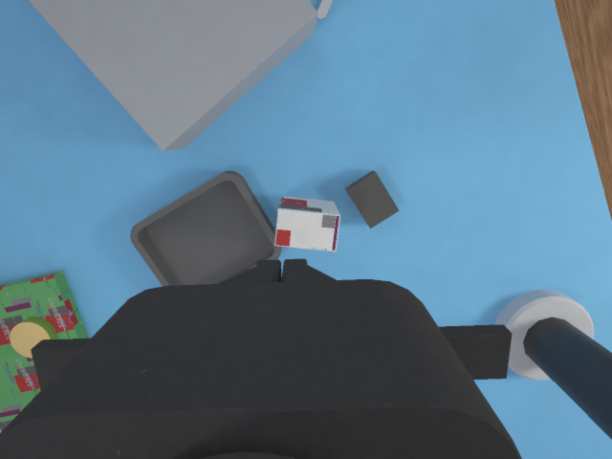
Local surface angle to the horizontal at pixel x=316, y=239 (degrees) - 0°
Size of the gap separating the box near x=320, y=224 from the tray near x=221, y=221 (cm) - 0.4 centimetres
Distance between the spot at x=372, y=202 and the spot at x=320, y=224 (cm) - 7.1 centimetres
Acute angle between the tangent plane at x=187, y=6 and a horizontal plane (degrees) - 0°
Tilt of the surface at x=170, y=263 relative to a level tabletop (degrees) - 1°
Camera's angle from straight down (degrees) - 14°
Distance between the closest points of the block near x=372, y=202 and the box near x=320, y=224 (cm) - 1.5 centimetres
